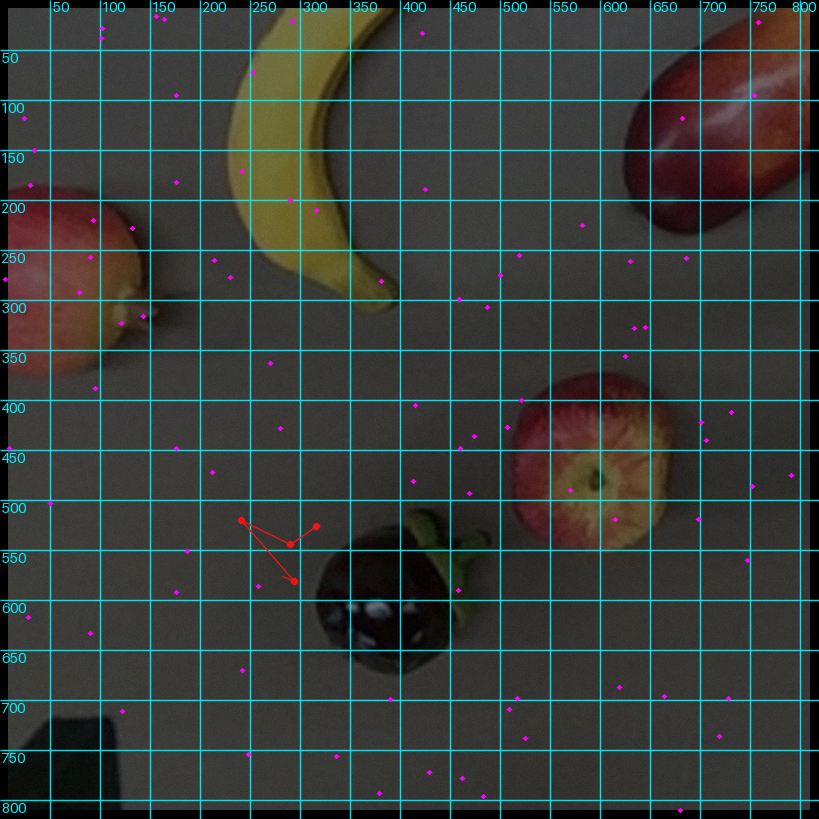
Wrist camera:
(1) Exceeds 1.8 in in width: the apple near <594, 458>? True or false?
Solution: true
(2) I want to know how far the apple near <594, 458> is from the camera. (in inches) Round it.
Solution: About 21 in.
